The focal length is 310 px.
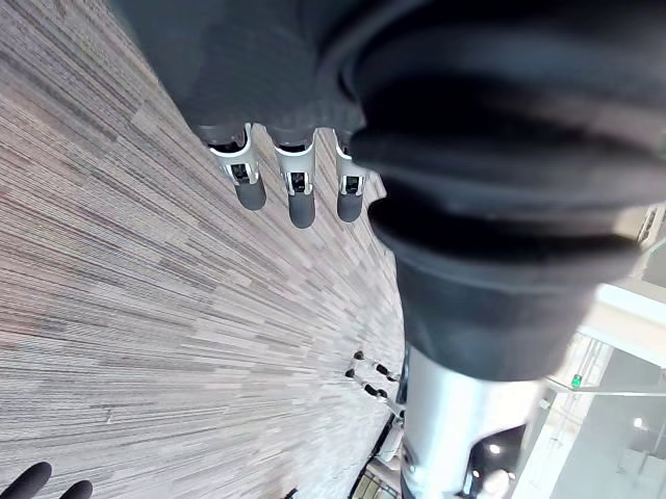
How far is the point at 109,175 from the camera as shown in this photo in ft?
1.997

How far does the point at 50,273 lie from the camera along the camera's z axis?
0.595 m

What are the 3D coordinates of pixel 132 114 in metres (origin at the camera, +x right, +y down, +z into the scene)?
(-0.399, -0.285, 0.595)

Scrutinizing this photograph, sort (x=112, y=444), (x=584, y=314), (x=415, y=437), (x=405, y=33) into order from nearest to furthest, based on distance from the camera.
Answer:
(x=405, y=33)
(x=584, y=314)
(x=415, y=437)
(x=112, y=444)

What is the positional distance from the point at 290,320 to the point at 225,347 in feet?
1.407

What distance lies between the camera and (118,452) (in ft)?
3.073

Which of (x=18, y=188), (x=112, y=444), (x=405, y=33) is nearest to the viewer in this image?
(x=405, y=33)

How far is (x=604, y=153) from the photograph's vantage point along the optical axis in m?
0.047

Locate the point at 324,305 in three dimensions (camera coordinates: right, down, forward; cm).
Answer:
(-10.8, 24.6, 186.2)

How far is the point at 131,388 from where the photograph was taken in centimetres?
88.3

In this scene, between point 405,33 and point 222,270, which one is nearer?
point 405,33

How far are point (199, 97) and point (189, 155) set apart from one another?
758 millimetres

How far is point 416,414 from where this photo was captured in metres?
0.110

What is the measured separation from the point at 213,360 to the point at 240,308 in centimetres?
21.1

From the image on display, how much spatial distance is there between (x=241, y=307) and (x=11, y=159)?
777mm

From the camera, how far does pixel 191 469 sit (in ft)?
4.429

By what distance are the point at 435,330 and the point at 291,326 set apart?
158.5cm

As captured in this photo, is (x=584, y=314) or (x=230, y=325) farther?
(x=230, y=325)

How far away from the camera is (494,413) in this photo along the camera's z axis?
0.292 feet

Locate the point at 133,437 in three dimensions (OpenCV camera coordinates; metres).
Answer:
(-0.639, 0.529, 0.966)

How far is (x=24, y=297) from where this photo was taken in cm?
57.5

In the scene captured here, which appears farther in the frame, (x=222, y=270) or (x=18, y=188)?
(x=222, y=270)

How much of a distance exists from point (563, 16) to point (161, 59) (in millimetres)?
67
